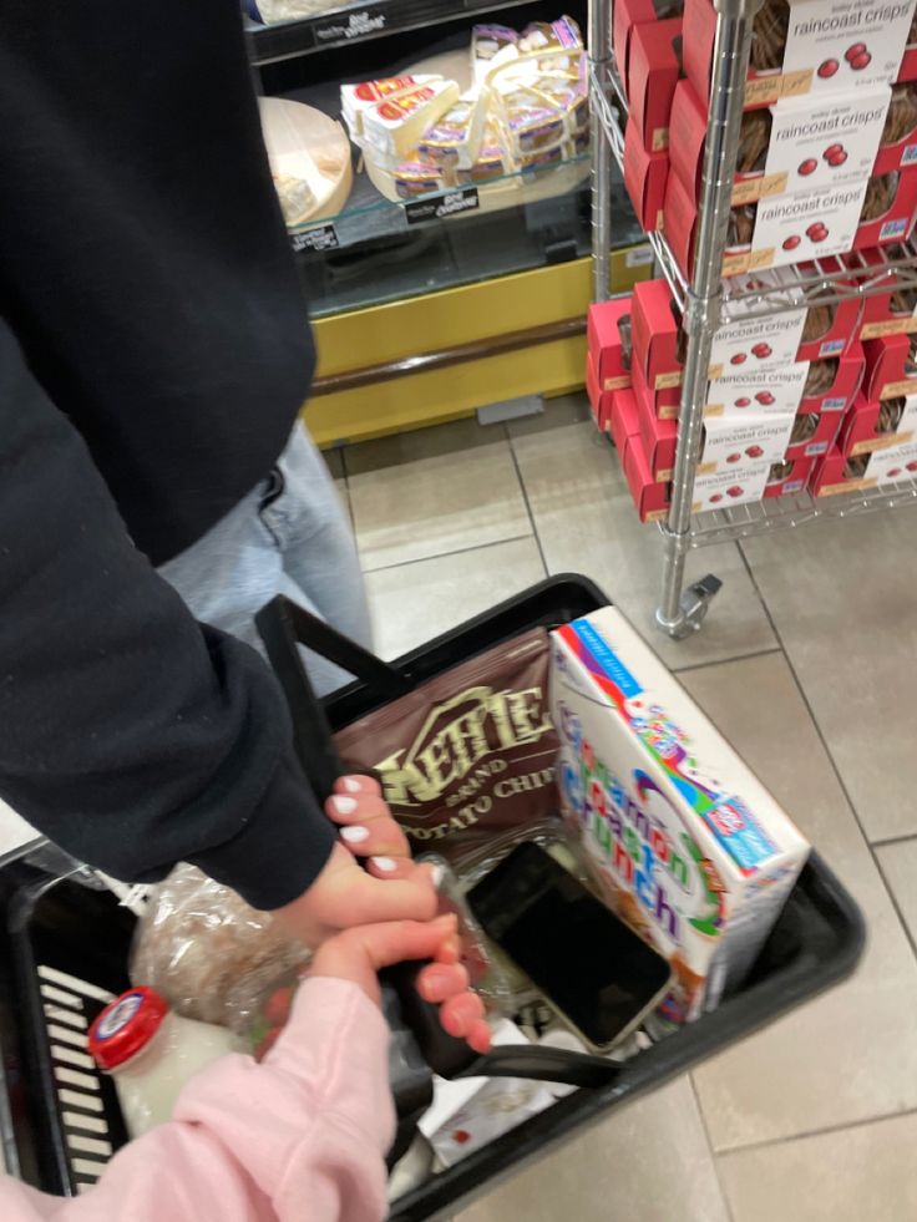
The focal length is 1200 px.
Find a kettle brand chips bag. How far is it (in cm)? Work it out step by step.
Location: (464, 750)
Opposite edges: (394, 812), (548, 658)
Size in pixels = √((548 − 394)² + (812 − 658)²) = 218 px
Actual size ≈ 14.8 cm
Distance from the camera = focal length × actual size ÷ size in pixels = 1200 × 14.8 ÷ 218 = 81.5 cm
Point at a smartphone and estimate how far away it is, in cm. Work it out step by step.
Location: (571, 947)
Opposite edges: (494, 870), (641, 1022)
Size in pixels = √((641 − 494)² + (1022 − 870)²) = 211 px
Actual size ≈ 14.3 cm
Distance from the camera = focal length × actual size ÷ size in pixels = 1200 × 14.3 ÷ 211 = 81.3 cm
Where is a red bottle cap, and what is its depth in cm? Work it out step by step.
Location: (126, 1027)
Opposite edges: (95, 1060), (157, 993)
Size in pixels = √((157 − 95)² + (1060 − 993)²) = 91 px
Actual size ≈ 5.2 cm
Distance from the camera = focal length × actual size ÷ size in pixels = 1200 × 5.2 ÷ 91 = 68.6 cm
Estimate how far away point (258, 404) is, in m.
0.646
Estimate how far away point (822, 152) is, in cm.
93.2
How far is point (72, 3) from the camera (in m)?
0.517
